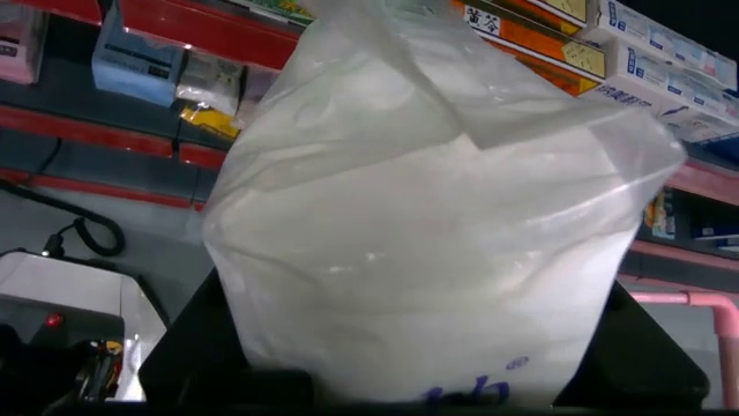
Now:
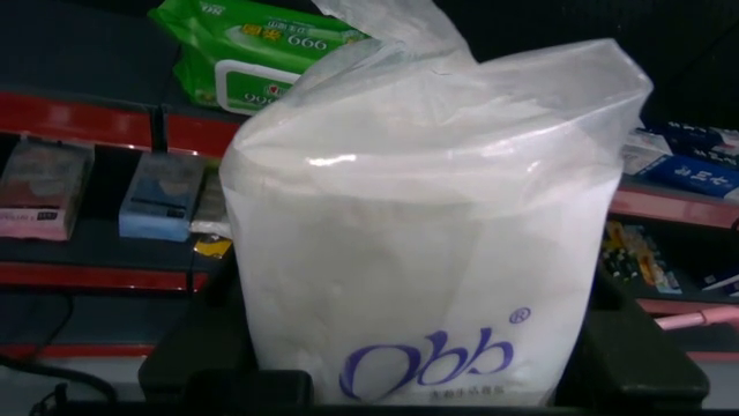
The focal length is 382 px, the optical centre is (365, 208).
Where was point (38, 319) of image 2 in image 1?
[26, 148]
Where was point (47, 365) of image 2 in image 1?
[47, 195]
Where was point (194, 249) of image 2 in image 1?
[181, 115]
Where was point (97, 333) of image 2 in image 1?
[88, 171]
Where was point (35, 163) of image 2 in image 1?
out of view
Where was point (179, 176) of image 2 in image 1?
hidden
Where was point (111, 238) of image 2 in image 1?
[86, 87]
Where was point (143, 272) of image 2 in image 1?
[125, 132]
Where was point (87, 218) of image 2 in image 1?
[55, 59]
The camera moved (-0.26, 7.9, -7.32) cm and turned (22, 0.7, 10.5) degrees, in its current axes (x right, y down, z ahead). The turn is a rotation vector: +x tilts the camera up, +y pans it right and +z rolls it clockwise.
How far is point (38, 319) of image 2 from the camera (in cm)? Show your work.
Same point in image 1: (26, 148)
Lens distortion: small
Corrected for the turn = (26, 148) rotated by (-22, -0.7, -10.5) degrees = (10, 364)
Disparity in y = 364 - 319 = 45 px
Pixels from centre = 364 - 208 = 156 px
Depth = (focal length * move down - pixels from centre * move ahead) / disparity = (382 * 7.9 - 156 * (-7.32)) / 45 = (3017.8 - (-1141.92)) / 45 = 4159.72 / 45 = 92.4 cm
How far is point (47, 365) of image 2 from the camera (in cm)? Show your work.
Same point in image 1: (47, 195)
Lens distortion: small
Corrected for the turn = (47, 195) rotated by (-22, -0.7, -10.5) degrees = (25, 415)
Disparity in y = 415 - 365 = 50 px
Pixels from centre = 415 - 208 = 207 px
Depth = (focal length * move down - pixels from centre * move ahead) / disparity = (382 * 7.9 - 207 * (-7.32)) / 50 = (3017.8 - (-1515.24)) / 50 = 4533.04 / 50 = 90.7 cm
